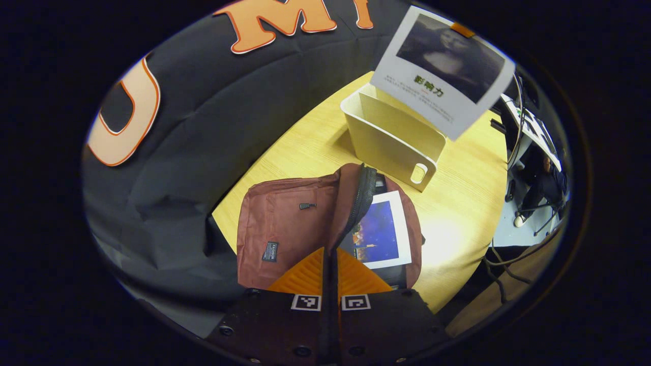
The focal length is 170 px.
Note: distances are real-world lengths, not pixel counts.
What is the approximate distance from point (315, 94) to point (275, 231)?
1.821 ft

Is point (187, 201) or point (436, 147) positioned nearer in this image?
point (436, 147)

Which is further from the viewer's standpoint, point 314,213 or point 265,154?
point 265,154

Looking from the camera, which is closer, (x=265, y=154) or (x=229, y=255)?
(x=229, y=255)

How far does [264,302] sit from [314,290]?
3.3 centimetres

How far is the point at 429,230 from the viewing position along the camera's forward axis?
0.294m

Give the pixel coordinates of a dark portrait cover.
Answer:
(447, 65)

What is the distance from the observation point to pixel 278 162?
0.501 meters

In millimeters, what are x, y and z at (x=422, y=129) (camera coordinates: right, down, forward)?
(212, -137, 283)

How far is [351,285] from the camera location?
0.083m

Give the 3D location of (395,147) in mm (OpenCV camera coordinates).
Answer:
(136, -85, 281)

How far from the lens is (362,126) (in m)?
0.300

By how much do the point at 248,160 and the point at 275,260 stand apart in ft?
1.215

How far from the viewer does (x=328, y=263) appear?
0.118 meters

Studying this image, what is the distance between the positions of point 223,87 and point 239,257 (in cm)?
42.4

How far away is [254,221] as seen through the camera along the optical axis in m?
0.320

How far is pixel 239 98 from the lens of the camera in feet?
1.015

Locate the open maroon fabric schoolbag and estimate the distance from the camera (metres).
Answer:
(285, 224), 0.316 metres

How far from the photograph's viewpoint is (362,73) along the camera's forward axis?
63.2 cm
